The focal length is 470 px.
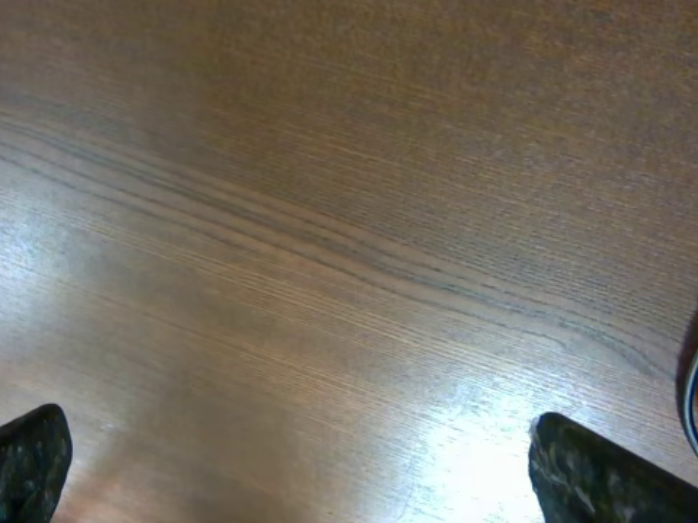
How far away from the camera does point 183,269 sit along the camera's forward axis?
0.287m

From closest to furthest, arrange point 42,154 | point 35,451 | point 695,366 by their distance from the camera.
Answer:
point 35,451
point 695,366
point 42,154

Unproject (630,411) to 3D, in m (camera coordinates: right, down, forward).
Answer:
(0.154, 0.083, 0.274)

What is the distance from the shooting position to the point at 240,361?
0.302 m

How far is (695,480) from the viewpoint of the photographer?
0.282 metres

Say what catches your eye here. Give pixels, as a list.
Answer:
- cables (692,381)

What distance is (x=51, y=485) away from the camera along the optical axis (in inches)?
3.30

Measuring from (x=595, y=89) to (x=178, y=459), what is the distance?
348 millimetres

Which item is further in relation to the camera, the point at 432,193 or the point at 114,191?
the point at 114,191

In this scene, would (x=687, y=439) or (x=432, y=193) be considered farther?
(x=687, y=439)

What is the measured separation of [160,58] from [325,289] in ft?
0.518

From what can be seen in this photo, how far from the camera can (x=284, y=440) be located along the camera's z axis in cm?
31.8

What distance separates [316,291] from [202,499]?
7.83 inches

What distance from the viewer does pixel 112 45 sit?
0.819ft

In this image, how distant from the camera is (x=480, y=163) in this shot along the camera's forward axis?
244 mm

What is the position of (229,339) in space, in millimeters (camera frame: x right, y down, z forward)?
(-78, 50, 298)

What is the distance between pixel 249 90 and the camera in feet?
0.812

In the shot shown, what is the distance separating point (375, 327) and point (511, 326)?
74 millimetres
